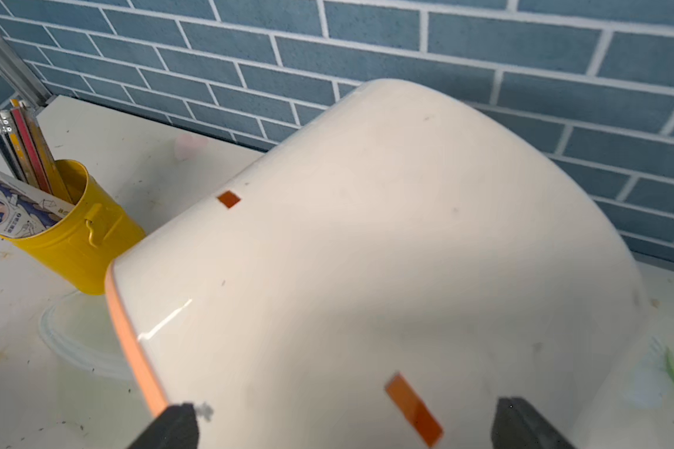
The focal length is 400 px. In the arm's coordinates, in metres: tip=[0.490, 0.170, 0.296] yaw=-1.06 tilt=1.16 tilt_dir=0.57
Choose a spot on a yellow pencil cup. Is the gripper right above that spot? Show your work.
Yellow pencil cup: pixel (95, 233)
Spot straight below the gripper: (351, 444)
Error right in the picture ≈ -0.270 m
Error up in the picture ≈ 0.199 m
Picture right, in the arm's axes = (cos(yaw), sin(yaw)) = (cos(-1.06), sin(-1.06)) = (0.489, -0.872)
Picture up, in the arm's axes = (-sin(yaw), cos(yaw)) = (0.872, 0.489)
Move = error right · picture right + error up · picture up = -0.270 · (0.489, -0.872) + 0.199 · (0.872, 0.489) = (0.041, 0.333) m
Goal = tip + move = (0.490, 0.170) + (0.041, 0.333) = (0.531, 0.503) m
Length of the move = √(0.041² + 0.333²) = 0.336 m
Lined up (within 0.02 m)? 0.336 ≥ 0.02, so no
